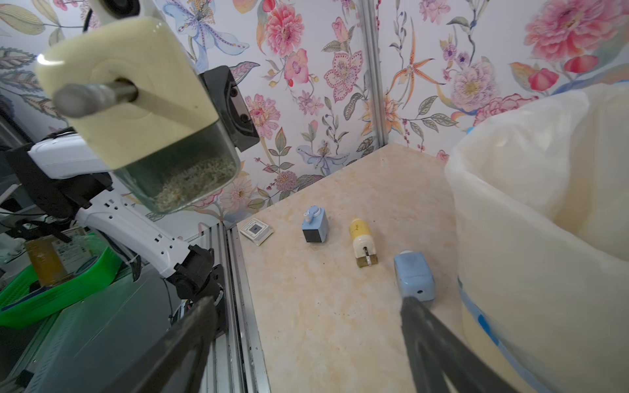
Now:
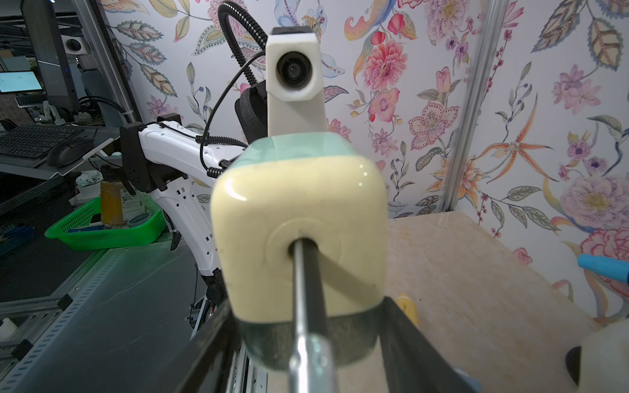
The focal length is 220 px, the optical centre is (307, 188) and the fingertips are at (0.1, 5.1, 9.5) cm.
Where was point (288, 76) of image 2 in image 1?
[116, 6]
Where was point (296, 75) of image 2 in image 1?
[124, 5]
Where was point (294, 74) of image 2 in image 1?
[121, 3]
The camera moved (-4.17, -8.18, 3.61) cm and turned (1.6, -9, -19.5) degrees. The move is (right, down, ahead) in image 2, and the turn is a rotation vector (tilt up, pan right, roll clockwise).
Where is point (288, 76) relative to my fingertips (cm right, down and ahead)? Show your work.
Match in image 1: (116, 6)
Lens distortion: small
Corrected for the turn = (116, 6) rotated by (-1.6, 9, 19.5) degrees = (232, -10)
Parallax in y = -10 - 76 = -86 px
Pixels from centre = -10 - 188 = -198 px
Depth = (focal length * move down - pixels from centre * move ahead) / parallax = (220 * (-8.18) - (-198) * 3.61) / (-86) = (-1799.6 - (-714.78)) / (-86) = -1084.82 / (-86) = 12.6 cm
Right of the camera ~ -1.1 cm
Down from the camera ~ -6.0 cm
From the fingertips = (right, down, depth) - fingertips = (-1.1, -6.0, 12.6) - (0.1, 5.1, 9.5) = (-1.2, -11.1, 3.1) cm
Between the fingers? no
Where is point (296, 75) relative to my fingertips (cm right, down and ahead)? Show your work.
Match in image 1: (124, 5)
Lens distortion: small
Corrected for the turn = (124, 5) rotated by (-1.6, 9, 19.5) degrees = (239, -9)
Parallax in y = -9 - 75 = -84 px
Pixels from centre = -9 - 188 = -197 px
Depth = (focal length * move down - pixels from centre * move ahead) / parallax = (220 * (-8.18) - (-197) * 3.61) / (-84) = (-1799.6 - (-711.17)) / (-84) = -1088.43 / (-84) = 13.0 cm
Right of the camera ~ -0.6 cm
Down from the camera ~ -6.2 cm
From the fingertips = (right, down, depth) - fingertips = (-0.6, -6.2, 13.0) - (0.1, 5.1, 9.5) = (-0.7, -11.3, 3.5) cm
Between the fingers? no
